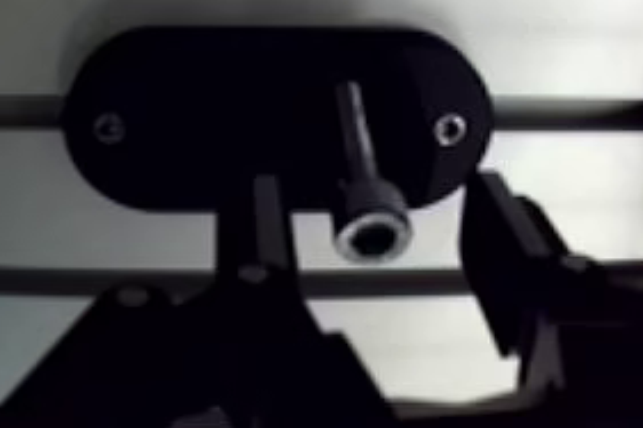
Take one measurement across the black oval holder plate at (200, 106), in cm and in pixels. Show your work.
Real span ≈ 10.3 cm
Edges: (62, 120), (490, 120)
Apparent span = 490 - 62 = 428 px
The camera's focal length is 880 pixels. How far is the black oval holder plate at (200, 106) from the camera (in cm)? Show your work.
Depth = focal length * real span / apparent span = 880 * 10.3 / 428 = 21.2 cm
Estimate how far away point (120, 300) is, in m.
0.128
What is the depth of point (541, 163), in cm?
22.4
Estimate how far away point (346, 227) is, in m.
0.169
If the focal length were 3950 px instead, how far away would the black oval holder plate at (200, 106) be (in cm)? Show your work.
Depth = focal length * real span / apparent span = 3950 * 10.3 / 428 = 95.1 cm
